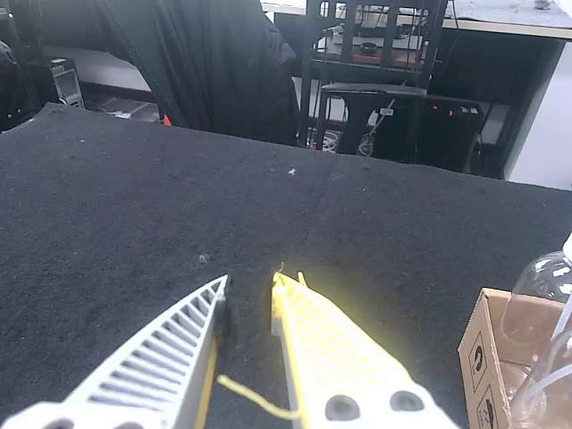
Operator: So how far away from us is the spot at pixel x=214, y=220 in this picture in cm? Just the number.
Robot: 37.9
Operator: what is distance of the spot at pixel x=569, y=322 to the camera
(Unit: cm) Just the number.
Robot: 19.3
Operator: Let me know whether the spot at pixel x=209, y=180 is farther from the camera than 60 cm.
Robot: no
